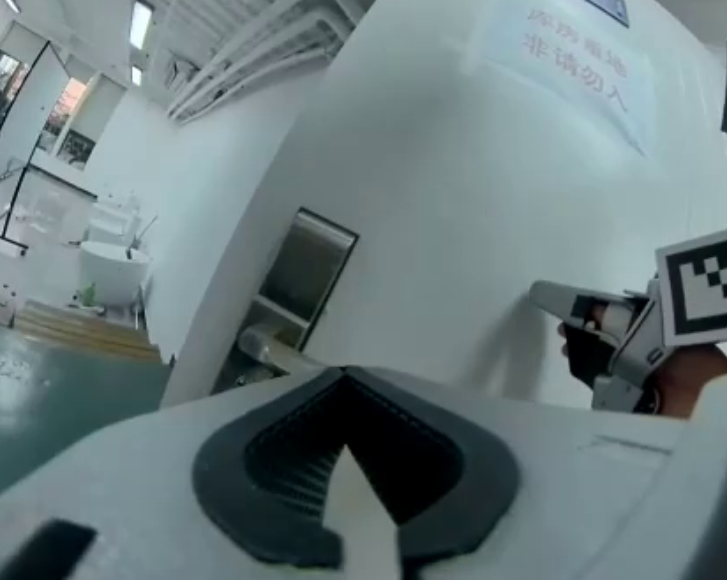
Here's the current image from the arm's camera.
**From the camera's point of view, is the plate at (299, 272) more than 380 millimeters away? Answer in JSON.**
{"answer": false}

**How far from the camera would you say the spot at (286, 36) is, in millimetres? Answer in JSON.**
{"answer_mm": 1216}

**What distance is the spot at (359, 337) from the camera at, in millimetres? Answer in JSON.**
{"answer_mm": 274}

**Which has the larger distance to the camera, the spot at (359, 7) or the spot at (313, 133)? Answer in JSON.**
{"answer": "spot at (359, 7)"}

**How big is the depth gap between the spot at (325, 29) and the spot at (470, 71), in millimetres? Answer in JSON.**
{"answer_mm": 898}

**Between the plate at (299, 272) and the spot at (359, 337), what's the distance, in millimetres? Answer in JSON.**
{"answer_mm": 90}

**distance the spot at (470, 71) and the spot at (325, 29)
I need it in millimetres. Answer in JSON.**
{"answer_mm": 1643}

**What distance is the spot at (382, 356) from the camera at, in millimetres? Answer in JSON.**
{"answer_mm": 275}

